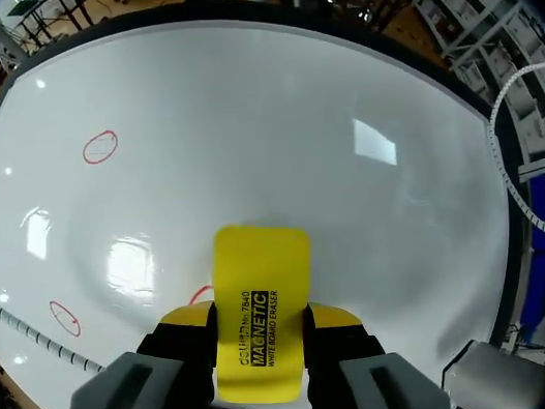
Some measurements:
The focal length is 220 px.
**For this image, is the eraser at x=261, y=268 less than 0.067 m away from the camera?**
no

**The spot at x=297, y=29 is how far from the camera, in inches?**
Depth: 6.7 in.

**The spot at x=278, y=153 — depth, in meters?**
Maybe 0.146 m.

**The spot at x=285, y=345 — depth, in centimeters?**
The depth is 9.0 cm.

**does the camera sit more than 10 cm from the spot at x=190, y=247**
yes

